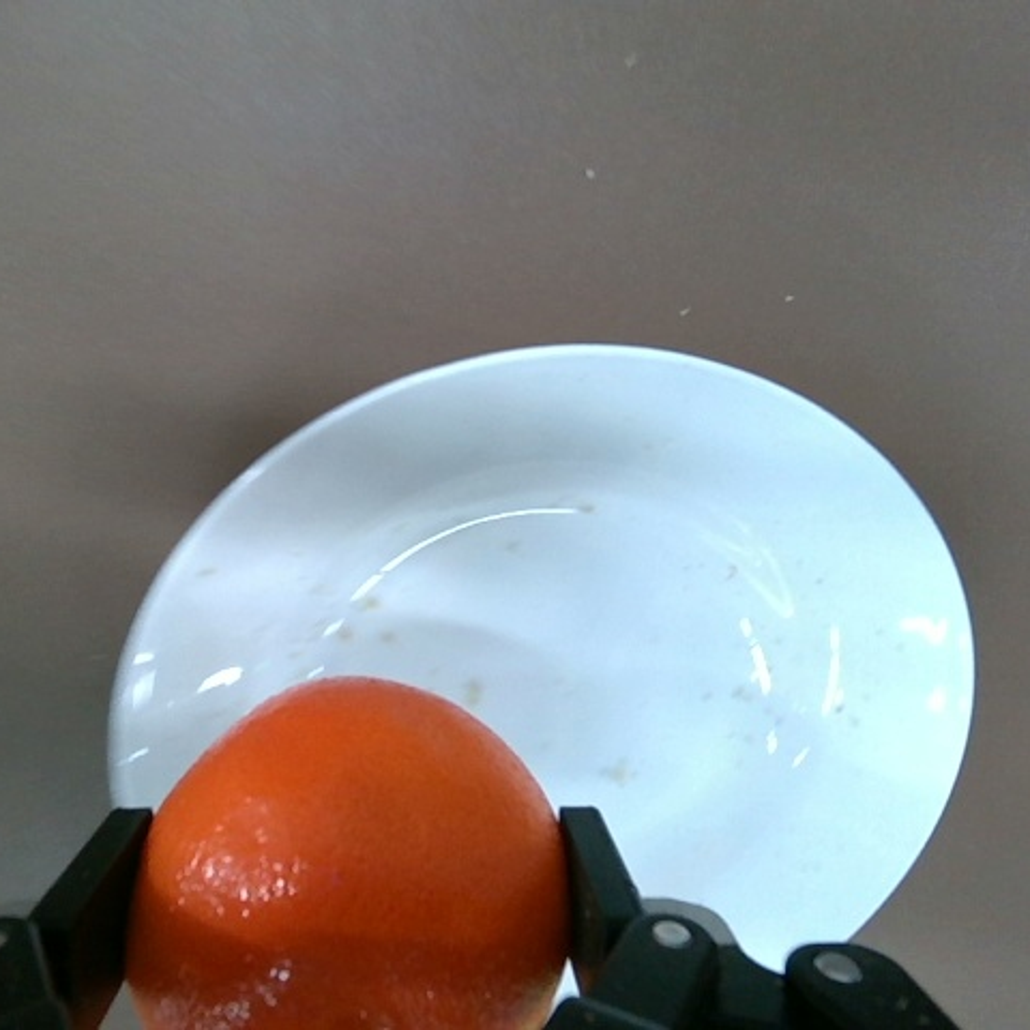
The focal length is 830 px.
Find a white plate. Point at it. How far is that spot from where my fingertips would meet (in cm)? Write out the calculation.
Where the fingertips would meet: pixel (355, 838), depth ~ 16.4 cm
White plate: pixel (631, 552), depth ~ 22.3 cm
Forward = object depth - fingertip depth = 22.3 - 16.4 = 5.9 cm
Right of the fingertips ~ 7.0 cm
Down from the fingertips ~ -5.5 cm
Distance = sqrt(forward**2 + right**2 + down**2) = sqrt(5.9**2 + 7.0**2 + (-5.5)**2) = 10.7 cm
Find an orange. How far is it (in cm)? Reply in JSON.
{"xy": [350, 867], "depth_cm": 11.9}
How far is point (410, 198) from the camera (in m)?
0.198
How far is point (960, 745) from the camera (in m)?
0.219
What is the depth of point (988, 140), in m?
0.201
